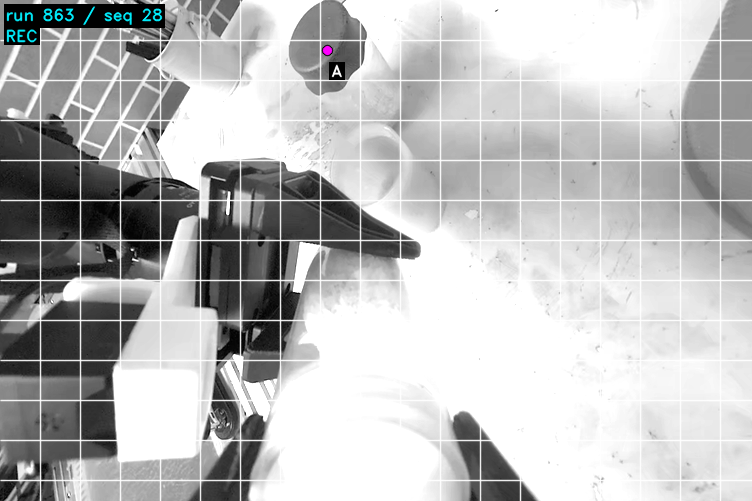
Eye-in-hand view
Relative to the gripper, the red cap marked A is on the left.
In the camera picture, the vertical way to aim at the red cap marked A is up.
